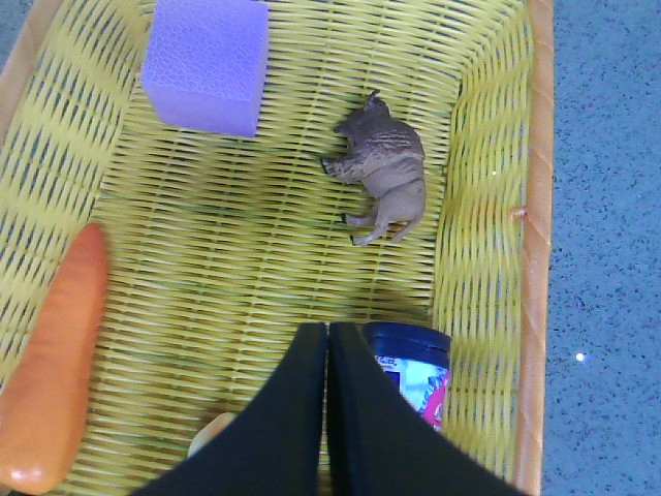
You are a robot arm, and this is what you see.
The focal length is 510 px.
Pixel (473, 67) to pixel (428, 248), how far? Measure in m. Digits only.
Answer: 0.125
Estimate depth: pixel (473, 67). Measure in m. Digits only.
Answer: 0.336
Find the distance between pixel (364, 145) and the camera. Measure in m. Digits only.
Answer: 0.306
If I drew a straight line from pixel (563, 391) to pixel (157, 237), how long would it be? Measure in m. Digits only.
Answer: 0.260
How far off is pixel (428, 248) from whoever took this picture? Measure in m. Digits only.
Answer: 0.316
